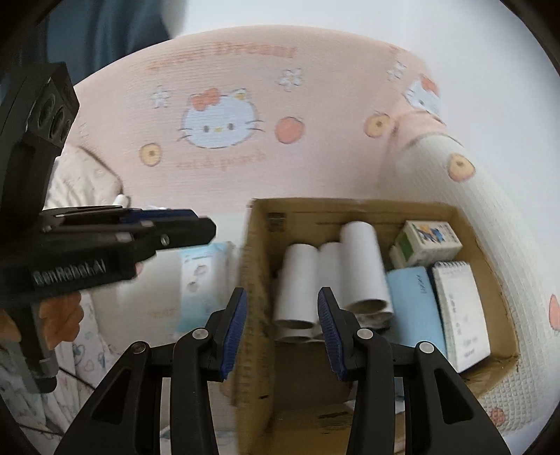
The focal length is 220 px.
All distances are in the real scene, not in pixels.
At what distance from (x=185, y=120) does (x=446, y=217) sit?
556 millimetres

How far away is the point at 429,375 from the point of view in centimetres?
4.8

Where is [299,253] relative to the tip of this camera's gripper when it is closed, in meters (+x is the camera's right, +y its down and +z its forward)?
(0.023, -0.017, 0.131)

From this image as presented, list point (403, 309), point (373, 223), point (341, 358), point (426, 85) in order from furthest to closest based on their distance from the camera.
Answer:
point (426, 85) > point (373, 223) > point (403, 309) > point (341, 358)

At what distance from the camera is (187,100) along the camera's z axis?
1.295 ft

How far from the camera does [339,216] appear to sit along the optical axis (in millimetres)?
252

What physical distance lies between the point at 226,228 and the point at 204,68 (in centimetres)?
37.6

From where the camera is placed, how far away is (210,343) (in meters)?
0.072

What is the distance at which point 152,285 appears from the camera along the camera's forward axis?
12.79 inches

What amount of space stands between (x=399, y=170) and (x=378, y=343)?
431 millimetres

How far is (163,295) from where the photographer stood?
12.38 inches

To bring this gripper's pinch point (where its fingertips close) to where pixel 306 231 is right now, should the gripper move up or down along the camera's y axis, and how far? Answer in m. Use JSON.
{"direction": "up", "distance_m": 0.044}

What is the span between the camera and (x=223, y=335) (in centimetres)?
7.7

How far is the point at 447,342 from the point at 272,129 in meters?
0.519

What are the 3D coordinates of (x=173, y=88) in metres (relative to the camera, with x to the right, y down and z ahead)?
(-0.247, -0.347, 0.368)

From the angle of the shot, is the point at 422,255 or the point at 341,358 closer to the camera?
the point at 341,358

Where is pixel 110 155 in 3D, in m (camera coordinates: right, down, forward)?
(-0.465, -0.225, 0.424)

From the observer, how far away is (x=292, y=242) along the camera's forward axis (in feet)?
0.903

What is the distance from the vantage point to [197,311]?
0.302 meters

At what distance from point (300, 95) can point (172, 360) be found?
535 millimetres

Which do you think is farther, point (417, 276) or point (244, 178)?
point (244, 178)

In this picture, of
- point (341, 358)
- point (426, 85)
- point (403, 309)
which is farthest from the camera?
point (426, 85)

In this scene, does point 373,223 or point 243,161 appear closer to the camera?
point 373,223

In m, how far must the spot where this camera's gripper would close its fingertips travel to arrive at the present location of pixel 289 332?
0.119

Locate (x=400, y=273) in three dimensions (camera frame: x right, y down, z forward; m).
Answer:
(0.142, 0.043, 0.222)

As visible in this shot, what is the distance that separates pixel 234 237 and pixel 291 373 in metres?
0.258

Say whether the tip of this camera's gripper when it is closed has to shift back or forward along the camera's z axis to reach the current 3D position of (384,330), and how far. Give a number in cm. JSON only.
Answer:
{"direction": "forward", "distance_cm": 7.9}
